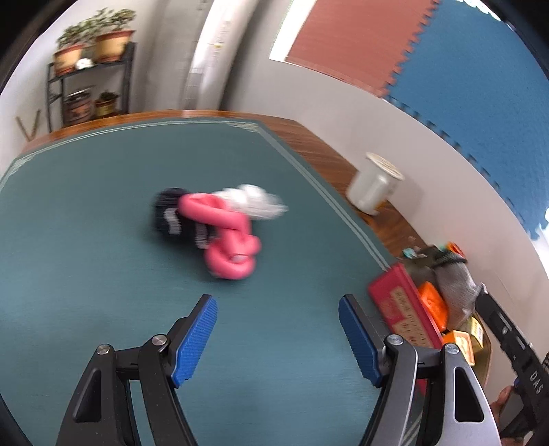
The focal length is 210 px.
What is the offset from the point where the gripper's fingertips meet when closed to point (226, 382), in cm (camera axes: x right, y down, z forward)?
(-4.2, 8.1, 1.1)

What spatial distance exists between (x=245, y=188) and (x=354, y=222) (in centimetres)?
20.5

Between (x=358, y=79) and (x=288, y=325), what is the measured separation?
0.706m

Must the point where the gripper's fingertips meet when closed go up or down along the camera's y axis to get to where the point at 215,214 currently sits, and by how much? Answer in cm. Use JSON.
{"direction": "up", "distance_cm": 5.9}

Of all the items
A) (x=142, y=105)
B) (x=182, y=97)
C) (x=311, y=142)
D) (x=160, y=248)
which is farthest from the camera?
(x=142, y=105)

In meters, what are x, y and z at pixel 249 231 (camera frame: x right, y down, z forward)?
(-0.034, -0.013, 0.261)

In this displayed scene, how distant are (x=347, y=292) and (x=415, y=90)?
560mm

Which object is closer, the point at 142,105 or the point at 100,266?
the point at 100,266

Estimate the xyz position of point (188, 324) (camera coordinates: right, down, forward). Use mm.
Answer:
(-40, 38, 84)

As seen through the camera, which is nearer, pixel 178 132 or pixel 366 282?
pixel 366 282

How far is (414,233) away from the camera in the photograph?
0.432m

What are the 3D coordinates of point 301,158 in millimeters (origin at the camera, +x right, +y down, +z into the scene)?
(56, -191, 460)

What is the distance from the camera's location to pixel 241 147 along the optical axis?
16.16 inches

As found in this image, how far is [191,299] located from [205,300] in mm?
89

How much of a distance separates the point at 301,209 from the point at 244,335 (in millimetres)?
212

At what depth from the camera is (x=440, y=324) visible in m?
0.178

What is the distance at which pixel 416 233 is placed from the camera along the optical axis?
0.439 meters

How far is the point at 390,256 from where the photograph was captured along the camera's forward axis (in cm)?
32.4

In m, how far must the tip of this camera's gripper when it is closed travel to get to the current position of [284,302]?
0.085

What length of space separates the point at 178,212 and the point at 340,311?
16.5cm

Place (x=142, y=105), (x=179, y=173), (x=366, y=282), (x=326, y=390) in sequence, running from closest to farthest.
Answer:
(x=326, y=390)
(x=366, y=282)
(x=179, y=173)
(x=142, y=105)

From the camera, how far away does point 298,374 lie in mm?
163

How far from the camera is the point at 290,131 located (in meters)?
0.593

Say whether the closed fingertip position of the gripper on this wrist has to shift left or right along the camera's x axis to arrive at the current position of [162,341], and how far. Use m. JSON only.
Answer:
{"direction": "left", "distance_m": 0.046}

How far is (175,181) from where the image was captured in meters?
0.279

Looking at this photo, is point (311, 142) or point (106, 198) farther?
point (311, 142)

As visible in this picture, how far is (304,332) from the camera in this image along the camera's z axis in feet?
0.639
